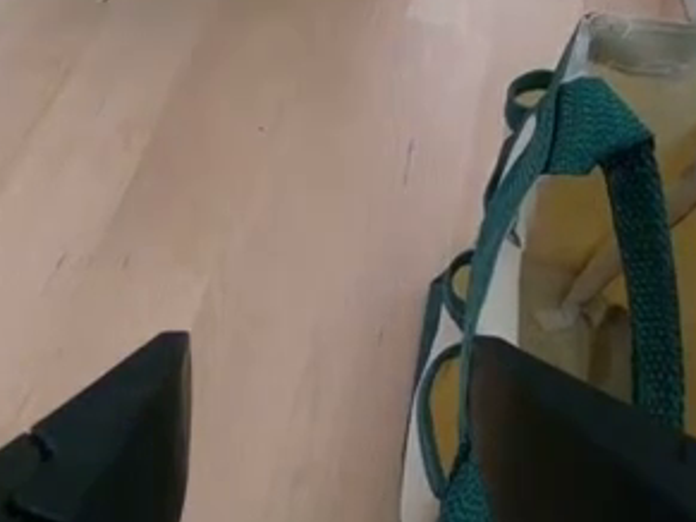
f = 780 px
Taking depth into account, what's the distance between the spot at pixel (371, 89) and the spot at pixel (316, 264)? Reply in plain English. Estimated: 0.105 metres.
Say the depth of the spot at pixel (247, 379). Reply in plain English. About 0.291 metres.
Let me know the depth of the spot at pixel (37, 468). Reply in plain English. Depth: 0.065 metres.
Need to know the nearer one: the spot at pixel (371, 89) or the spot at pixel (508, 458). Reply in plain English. The spot at pixel (508, 458), by the look of it.
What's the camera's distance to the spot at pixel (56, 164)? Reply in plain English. Maybe 0.320 metres.
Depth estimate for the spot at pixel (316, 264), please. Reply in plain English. Maybe 0.323 metres.
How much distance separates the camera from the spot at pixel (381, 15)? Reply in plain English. The spot at pixel (381, 15) sits about 0.408 metres away.
